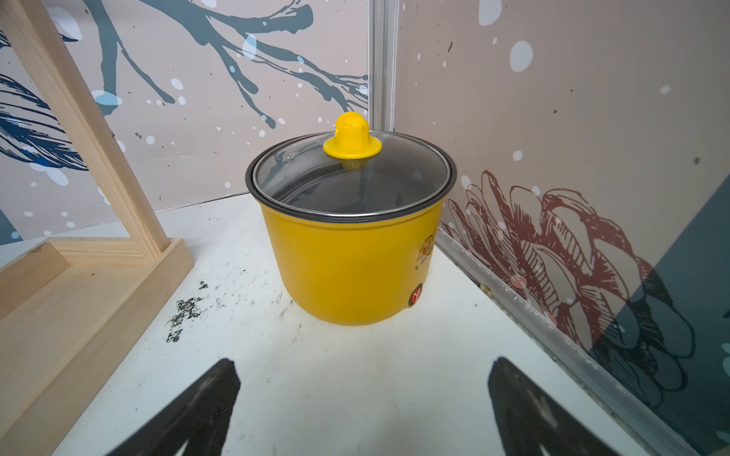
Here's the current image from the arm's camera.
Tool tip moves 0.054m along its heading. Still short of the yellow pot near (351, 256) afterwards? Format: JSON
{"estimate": true}
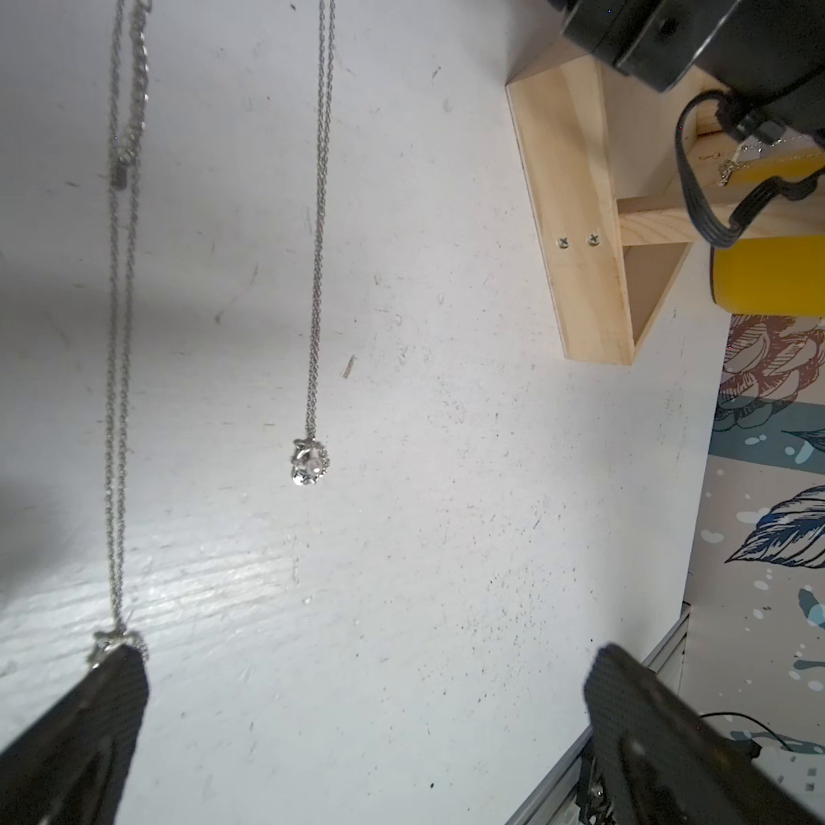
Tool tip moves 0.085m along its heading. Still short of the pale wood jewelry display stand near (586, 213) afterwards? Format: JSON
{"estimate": true}
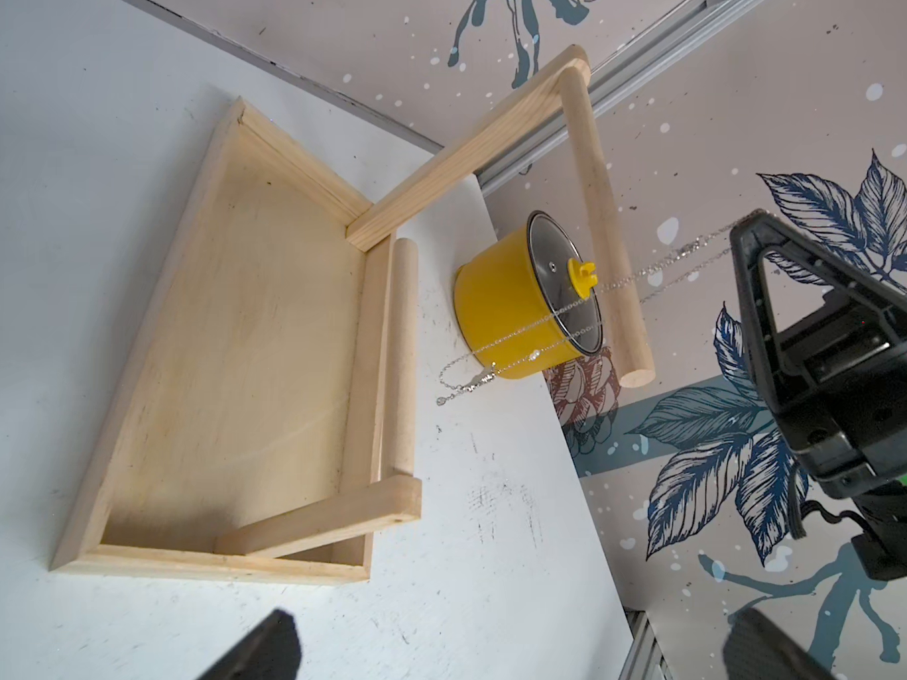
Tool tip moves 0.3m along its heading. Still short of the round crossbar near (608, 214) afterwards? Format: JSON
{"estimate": false}
